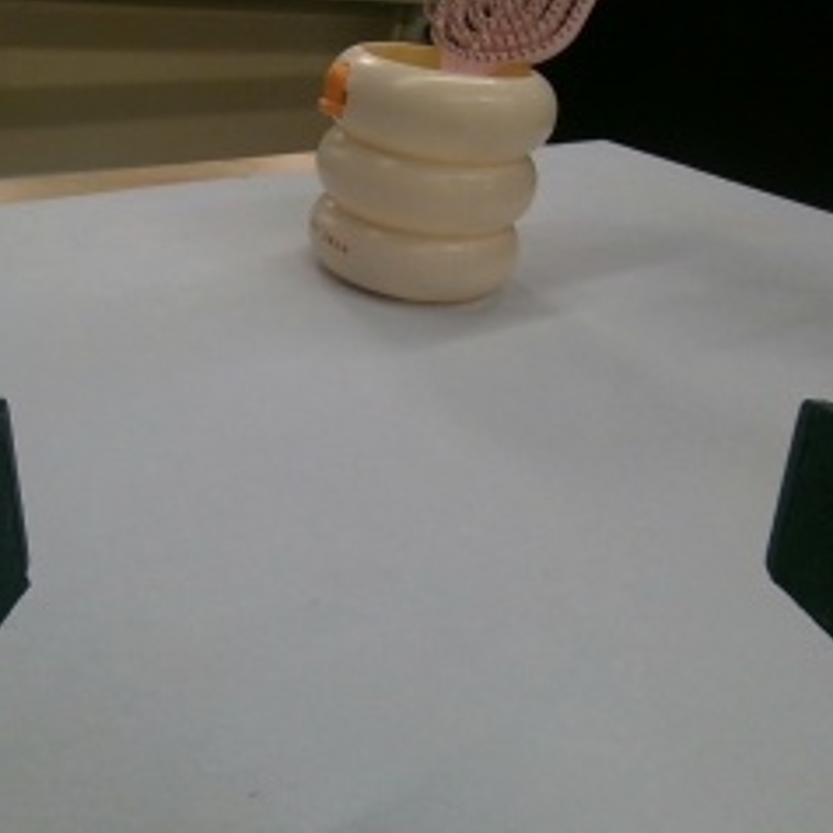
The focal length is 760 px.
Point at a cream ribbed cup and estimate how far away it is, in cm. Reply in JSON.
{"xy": [432, 173], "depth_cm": 32.0}
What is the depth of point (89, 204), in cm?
42.2
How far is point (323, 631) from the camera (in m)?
0.19
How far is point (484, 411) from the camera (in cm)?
28.6
